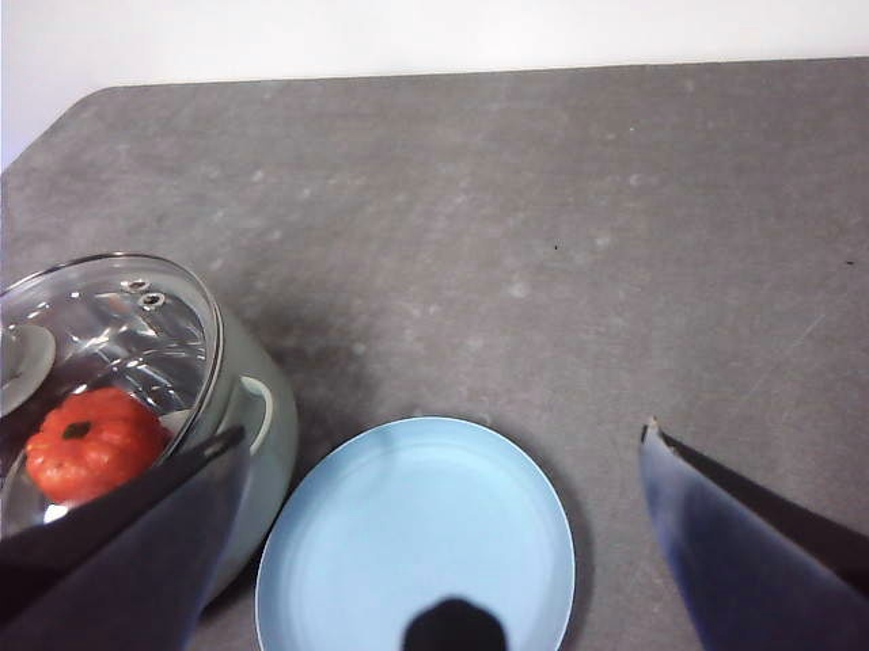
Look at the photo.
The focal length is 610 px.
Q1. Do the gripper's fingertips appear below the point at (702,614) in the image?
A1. no

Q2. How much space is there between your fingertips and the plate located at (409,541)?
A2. ~0.297 m

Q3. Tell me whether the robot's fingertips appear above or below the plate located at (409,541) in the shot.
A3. above

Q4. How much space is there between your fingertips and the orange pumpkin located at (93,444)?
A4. ~0.334 m

